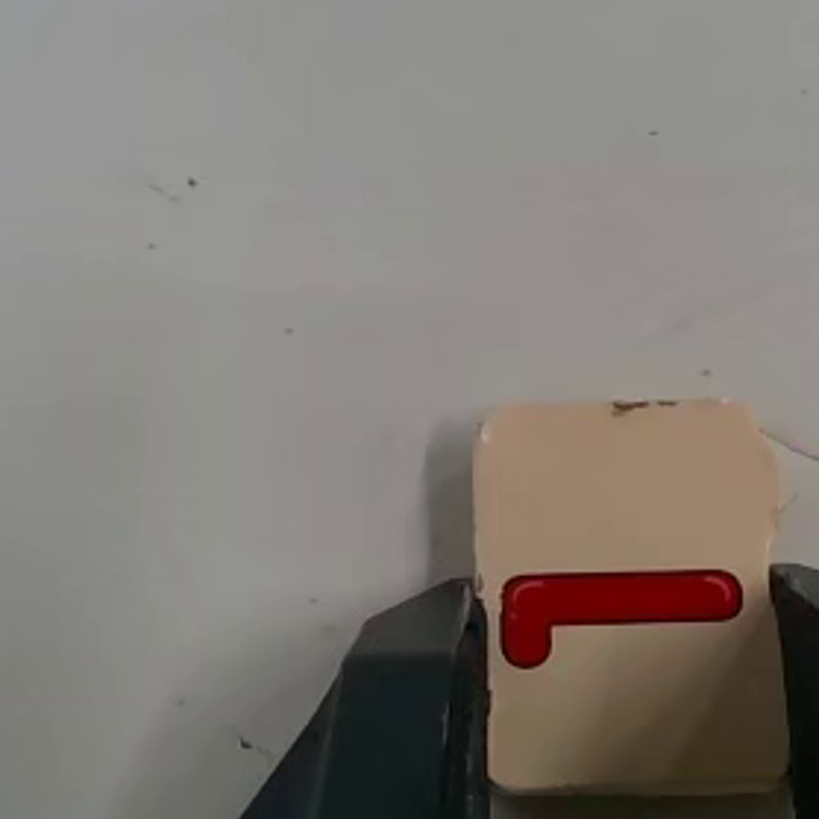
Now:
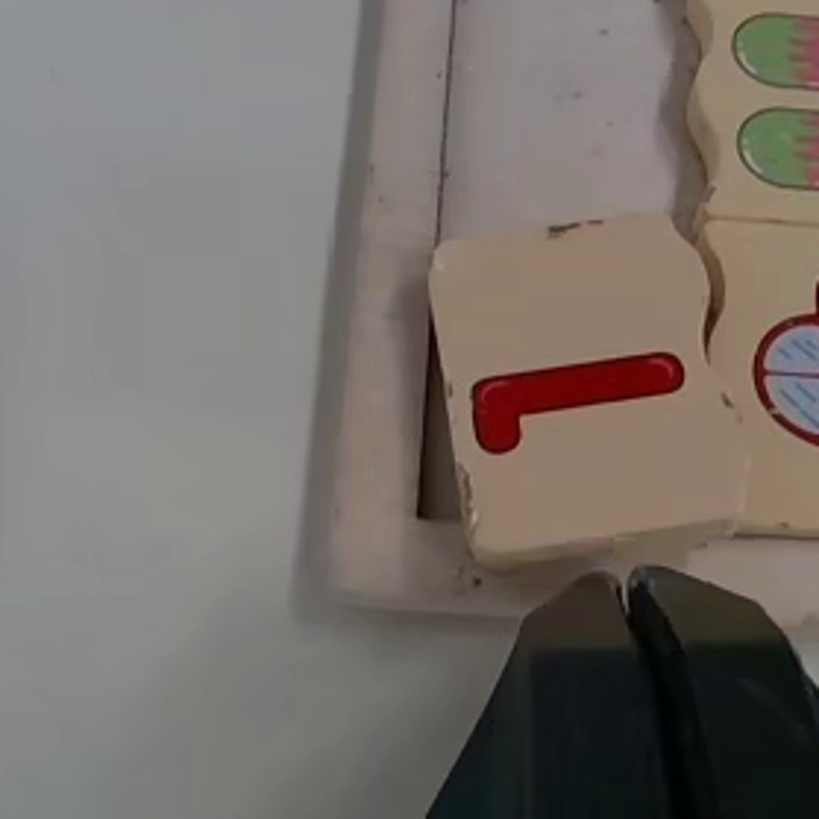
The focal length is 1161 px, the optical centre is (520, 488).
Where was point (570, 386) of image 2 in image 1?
moved
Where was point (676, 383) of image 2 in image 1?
moved
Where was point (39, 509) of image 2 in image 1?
out of view
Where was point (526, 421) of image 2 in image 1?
moved
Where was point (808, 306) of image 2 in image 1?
out of view
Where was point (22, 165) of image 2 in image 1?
out of view
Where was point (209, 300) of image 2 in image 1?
out of view
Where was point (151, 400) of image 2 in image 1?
out of view
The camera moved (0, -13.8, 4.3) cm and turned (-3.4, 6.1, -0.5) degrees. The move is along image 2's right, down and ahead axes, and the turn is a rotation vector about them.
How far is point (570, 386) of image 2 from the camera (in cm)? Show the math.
Same point in image 1: it moved, so can't triangulate
Estimated depth ≈ 11.4 cm
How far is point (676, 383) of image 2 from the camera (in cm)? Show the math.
Same point in image 1: it moved, so can't triangulate
Estimated depth ≈ 11.3 cm
